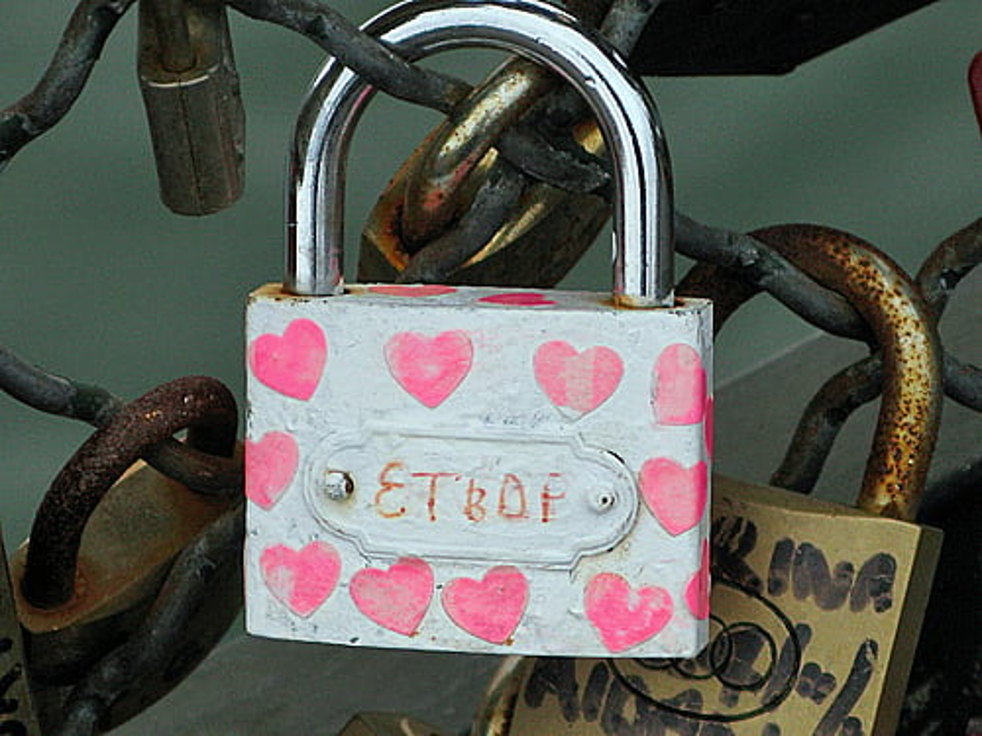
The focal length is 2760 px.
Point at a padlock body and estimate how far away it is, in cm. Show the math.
Position in the image: (478, 470)
Edges: (246, 450), (706, 489)
Span in pixels = √((706 - 246)² + (489 - 450)²) = 462 px
Physical span ≈ 5.9 cm
Distance from the camera = focal length · physical span / span in pixels = 2760 · 5.9 / 462 = 35.2 cm
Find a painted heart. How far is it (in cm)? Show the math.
Position in the image: (578, 375)
Edges: (535, 368), (619, 381)
Span in pixels = √((619 - 535)² + (381 - 368)²) = 85 px
Physical span ≈ 1.1 cm
Distance from the camera = focal length · physical span / span in pixels = 2760 · 1.1 / 85 = 35.7 cm
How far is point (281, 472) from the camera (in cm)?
36.0
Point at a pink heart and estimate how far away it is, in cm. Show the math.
Position in the image: (429, 364)
Edges: (389, 366), (470, 362)
Span in pixels = √((470 - 389)² + (366 - 362)²) = 81 px
Physical span ≈ 1.0 cm
Distance from the camera = focal length · physical span / span in pixels = 2760 · 1.0 / 81 = 34.1 cm
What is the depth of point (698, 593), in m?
0.36
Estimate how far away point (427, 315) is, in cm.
35.2
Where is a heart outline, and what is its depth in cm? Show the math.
Position in the image: (625, 611)
Edges: (584, 599), (668, 621)
Span in pixels = √((668 - 584)² + (621 - 599)²) = 87 px
Physical span ≈ 1.1 cm
Distance from the camera = focal length · physical span / span in pixels = 2760 · 1.1 / 87 = 34.9 cm
